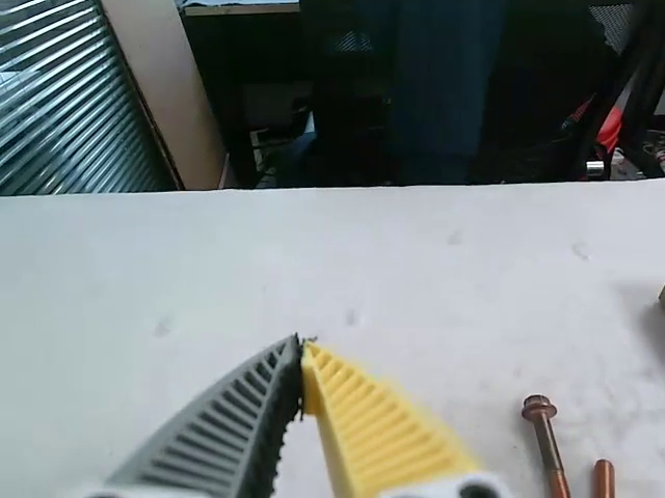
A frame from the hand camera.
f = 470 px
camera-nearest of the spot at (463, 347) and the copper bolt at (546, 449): The copper bolt at (546, 449)
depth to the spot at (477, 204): 45.4 centimeters
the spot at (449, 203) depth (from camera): 46.2 centimeters
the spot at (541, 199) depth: 44.8 centimeters
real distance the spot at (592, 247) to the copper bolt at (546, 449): 19.6 centimeters
